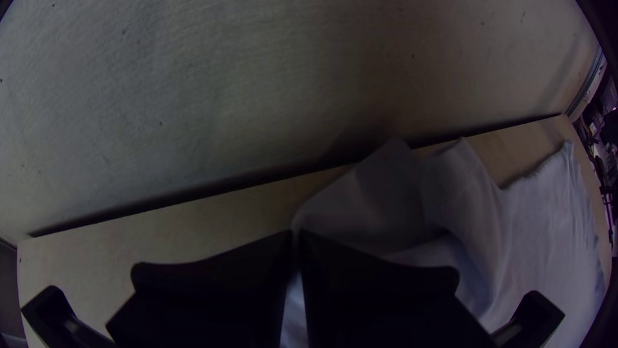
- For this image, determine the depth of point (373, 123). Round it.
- Approx. 14 cm.
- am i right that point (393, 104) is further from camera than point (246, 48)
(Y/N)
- Y.
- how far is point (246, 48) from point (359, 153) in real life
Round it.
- Approx. 11 cm.
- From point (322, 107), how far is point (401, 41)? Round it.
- Approx. 6 cm.
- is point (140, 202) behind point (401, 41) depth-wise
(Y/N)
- Y.
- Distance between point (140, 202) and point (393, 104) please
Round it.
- Approx. 20 cm.
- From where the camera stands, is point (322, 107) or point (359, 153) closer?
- Point (322, 107).
